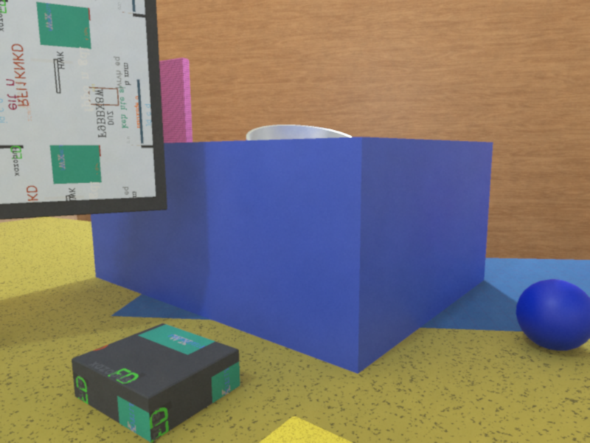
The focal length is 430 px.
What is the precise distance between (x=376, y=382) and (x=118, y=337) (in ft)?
0.748

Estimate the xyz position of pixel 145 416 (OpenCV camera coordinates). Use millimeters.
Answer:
(-83, 109, 242)

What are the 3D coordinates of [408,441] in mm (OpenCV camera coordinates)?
(64, 123, 244)

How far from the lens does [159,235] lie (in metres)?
0.461

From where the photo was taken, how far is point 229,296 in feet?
1.311

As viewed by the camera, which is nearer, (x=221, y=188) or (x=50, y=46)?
(x=50, y=46)

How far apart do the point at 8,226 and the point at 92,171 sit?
0.803m

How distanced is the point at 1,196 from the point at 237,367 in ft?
0.695

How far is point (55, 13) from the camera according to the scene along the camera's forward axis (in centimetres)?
31.5

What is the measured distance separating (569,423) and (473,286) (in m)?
0.264

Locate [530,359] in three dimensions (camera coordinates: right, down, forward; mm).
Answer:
(184, 107, 338)

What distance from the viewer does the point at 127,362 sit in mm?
278

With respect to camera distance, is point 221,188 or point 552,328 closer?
point 552,328

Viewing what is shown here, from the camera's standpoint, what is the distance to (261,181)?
0.355m

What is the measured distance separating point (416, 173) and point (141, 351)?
25.1cm

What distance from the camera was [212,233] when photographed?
405mm

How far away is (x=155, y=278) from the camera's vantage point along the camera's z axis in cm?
47.6

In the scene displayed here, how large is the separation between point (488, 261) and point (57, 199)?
1.834 feet

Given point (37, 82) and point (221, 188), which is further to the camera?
point (221, 188)

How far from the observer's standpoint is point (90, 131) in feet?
1.098

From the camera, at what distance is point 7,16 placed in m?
0.303
